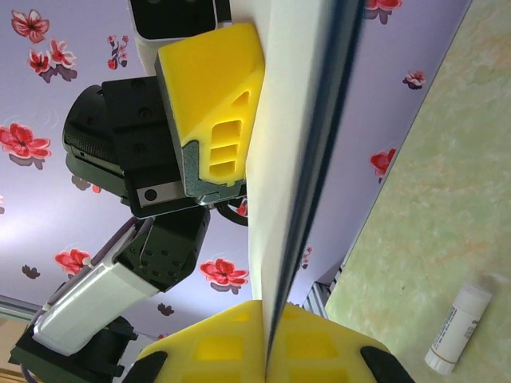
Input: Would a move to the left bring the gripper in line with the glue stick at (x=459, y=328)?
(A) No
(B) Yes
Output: A
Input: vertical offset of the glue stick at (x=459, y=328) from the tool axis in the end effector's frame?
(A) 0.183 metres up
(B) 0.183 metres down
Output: B
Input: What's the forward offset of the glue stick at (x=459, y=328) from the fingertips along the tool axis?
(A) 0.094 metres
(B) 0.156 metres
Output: B
